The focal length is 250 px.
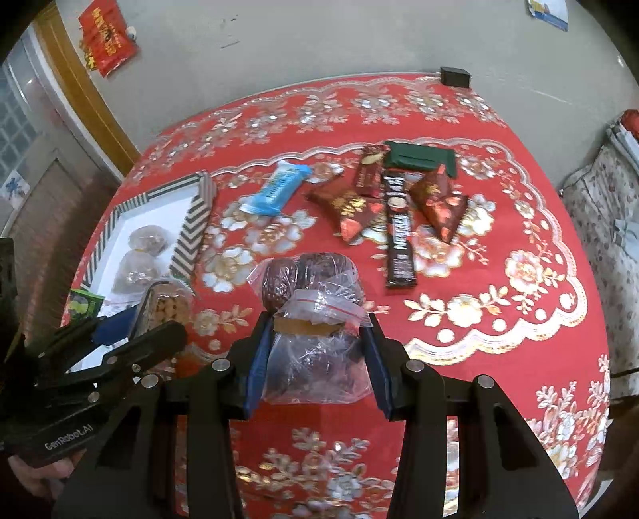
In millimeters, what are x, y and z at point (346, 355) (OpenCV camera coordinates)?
(12, 38, 93)

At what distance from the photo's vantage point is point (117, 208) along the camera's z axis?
0.324 metres

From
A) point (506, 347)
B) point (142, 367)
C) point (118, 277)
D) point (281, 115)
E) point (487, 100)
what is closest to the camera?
point (142, 367)

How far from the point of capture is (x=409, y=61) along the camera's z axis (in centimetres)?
41.5

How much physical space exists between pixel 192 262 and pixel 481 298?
0.289 metres

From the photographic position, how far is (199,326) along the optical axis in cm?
21.7

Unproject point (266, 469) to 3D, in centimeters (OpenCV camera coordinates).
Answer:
(-4.0, 16.7, 14.1)

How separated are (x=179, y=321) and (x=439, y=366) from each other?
0.606 feet

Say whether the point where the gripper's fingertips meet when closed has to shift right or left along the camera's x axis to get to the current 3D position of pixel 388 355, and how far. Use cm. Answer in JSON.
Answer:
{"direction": "right", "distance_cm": 2.5}

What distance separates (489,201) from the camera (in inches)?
8.60

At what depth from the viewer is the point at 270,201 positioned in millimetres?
252

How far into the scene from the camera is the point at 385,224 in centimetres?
23.2

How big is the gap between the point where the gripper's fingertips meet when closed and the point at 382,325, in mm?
78

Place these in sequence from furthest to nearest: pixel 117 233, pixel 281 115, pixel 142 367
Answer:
pixel 281 115, pixel 117 233, pixel 142 367

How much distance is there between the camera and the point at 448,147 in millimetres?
271

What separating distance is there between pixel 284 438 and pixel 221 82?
716 mm

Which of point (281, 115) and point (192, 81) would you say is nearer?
point (281, 115)

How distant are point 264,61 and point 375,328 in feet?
2.066

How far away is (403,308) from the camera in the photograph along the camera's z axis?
189 mm

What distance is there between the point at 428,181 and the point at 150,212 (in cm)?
39.7

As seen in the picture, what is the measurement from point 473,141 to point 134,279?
18.66 inches

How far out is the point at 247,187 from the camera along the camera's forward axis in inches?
11.96

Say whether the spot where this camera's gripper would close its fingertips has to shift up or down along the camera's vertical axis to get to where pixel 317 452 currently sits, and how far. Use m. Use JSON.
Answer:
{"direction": "down", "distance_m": 0.108}

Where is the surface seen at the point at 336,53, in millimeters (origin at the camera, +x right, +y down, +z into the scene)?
(46, -486, 421)

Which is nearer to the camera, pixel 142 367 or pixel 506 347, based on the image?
pixel 142 367

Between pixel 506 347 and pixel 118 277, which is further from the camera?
pixel 118 277

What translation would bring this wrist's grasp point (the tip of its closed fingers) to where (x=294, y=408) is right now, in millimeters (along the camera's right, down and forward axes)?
(-18, 78, 37)
